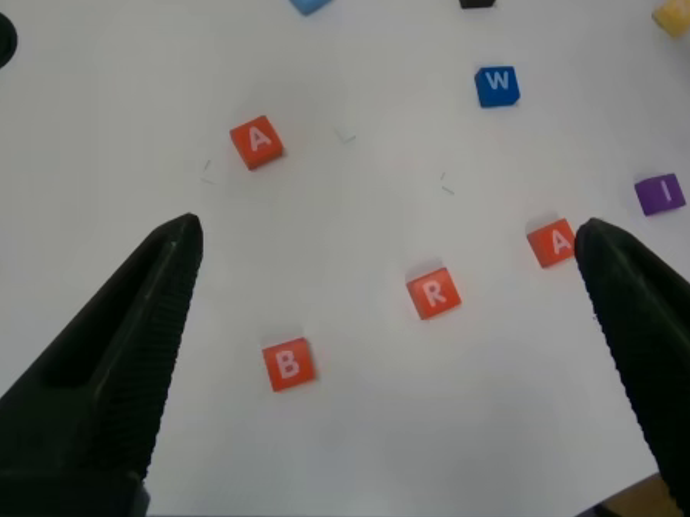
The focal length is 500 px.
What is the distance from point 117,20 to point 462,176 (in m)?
0.30

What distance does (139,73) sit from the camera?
14.88 inches

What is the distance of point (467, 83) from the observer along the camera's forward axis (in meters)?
0.42

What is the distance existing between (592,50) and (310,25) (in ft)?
0.84

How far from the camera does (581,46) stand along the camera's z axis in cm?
44.4

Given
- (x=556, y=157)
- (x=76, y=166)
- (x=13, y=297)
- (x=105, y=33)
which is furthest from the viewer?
(x=556, y=157)

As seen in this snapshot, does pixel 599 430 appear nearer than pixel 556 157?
Yes

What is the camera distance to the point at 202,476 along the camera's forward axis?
328 mm

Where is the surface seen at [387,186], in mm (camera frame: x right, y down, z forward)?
(33, -56, 389)

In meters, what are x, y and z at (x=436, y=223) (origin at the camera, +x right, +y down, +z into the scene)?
(0.072, -0.027, 0.389)

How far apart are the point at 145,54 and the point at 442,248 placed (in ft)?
0.90

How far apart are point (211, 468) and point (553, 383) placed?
0.834 feet

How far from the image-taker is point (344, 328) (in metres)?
0.36

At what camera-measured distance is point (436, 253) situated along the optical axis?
0.38 m

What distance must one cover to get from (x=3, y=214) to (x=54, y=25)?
0.500 ft

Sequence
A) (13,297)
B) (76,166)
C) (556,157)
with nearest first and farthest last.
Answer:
(13,297) < (76,166) < (556,157)

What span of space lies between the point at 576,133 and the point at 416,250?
0.599ft

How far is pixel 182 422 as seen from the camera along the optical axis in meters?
0.33

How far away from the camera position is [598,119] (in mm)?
431

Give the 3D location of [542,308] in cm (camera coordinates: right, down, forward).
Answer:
(15.5, 3.9, 38.7)

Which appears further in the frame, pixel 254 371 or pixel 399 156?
pixel 399 156

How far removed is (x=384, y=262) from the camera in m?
0.38

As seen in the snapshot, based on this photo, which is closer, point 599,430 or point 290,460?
point 290,460
